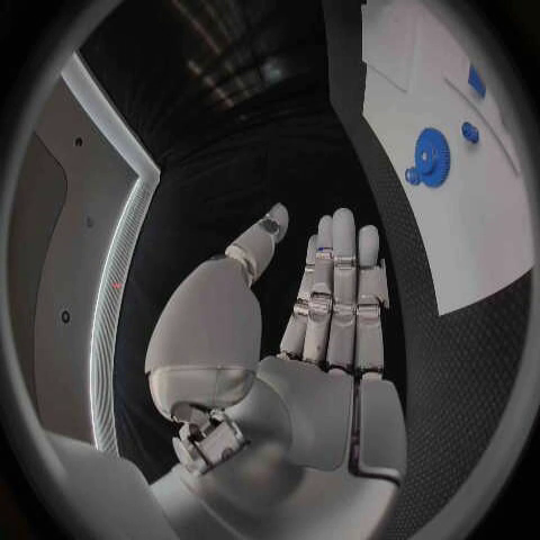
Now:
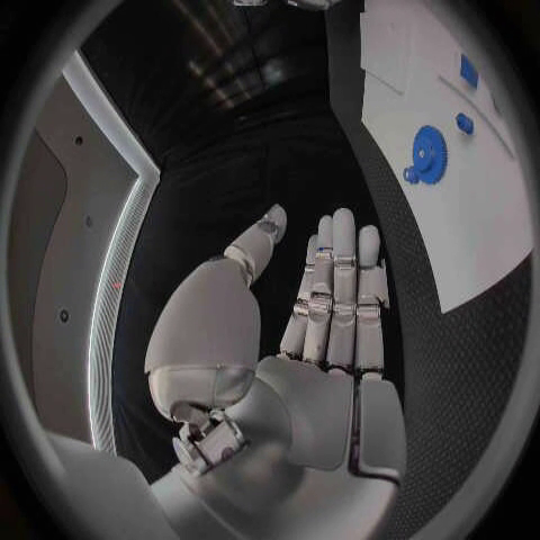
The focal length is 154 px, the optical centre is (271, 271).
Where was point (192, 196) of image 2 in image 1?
[193, 196]
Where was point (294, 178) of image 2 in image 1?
[294, 177]
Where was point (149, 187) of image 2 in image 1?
[149, 187]
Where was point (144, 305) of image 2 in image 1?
[145, 305]
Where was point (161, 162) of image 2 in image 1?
[161, 162]
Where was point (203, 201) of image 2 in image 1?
[203, 201]
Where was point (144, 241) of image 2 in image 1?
[145, 241]
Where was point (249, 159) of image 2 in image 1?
[249, 158]
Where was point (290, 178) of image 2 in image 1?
[291, 177]
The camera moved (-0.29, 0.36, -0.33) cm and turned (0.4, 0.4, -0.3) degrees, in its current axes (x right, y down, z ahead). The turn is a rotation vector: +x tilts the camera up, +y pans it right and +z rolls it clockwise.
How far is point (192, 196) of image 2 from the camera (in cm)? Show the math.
In image 1: (193, 196)
Lens distortion: too large to triangulate
Depth by eye ≈ 103.6 cm
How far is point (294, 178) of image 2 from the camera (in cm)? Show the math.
In image 1: (294, 177)
Lens distortion: too large to triangulate
Depth by eye ≈ 78.8 cm
